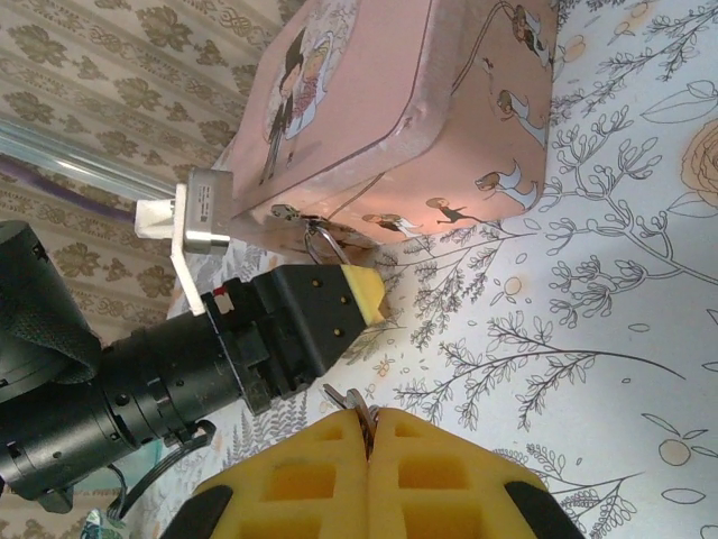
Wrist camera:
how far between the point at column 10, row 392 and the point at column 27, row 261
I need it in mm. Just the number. 53
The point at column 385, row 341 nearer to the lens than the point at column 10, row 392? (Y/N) N
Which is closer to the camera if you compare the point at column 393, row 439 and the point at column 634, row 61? point at column 393, row 439
